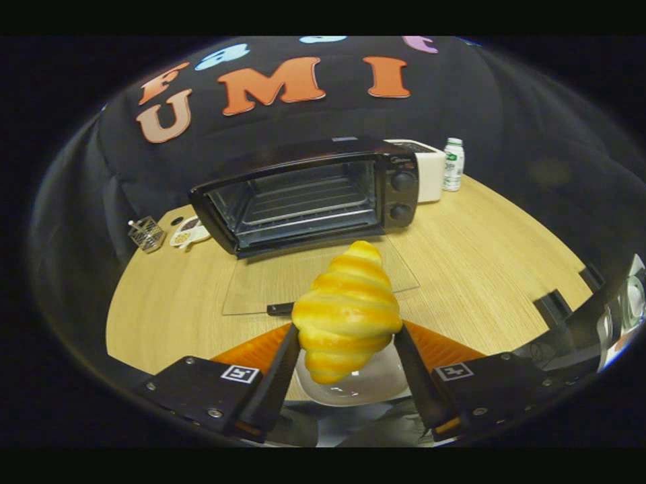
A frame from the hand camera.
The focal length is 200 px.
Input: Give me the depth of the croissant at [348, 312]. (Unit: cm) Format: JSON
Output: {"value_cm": 10.3}
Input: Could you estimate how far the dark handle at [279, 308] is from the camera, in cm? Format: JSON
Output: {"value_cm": 22.3}
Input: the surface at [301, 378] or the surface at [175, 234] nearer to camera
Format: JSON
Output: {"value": "surface at [301, 378]"}
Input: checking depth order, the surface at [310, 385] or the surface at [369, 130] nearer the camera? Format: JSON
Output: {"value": "surface at [310, 385]"}
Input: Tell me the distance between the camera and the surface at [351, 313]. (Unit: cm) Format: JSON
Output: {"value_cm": 10.3}
